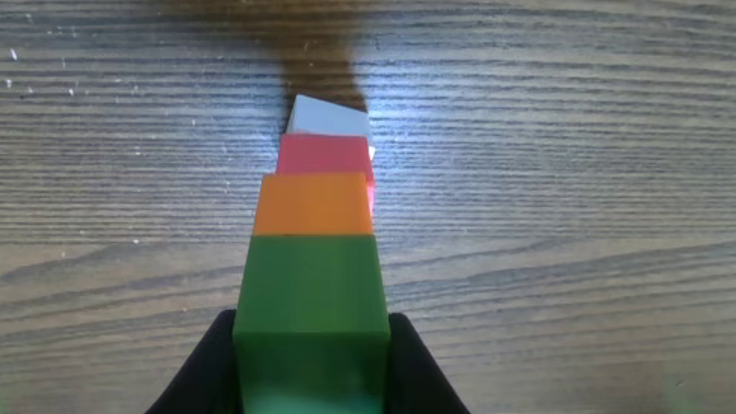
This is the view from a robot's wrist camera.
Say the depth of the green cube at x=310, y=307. It's about 0.084 metres away.
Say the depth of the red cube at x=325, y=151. It's about 0.133 metres away.
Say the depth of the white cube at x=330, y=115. It's about 0.165 metres away.
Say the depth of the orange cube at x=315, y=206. It's about 0.108 metres away.
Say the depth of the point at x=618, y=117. It's about 0.179 metres away.
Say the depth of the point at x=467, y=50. It's about 0.161 metres away.
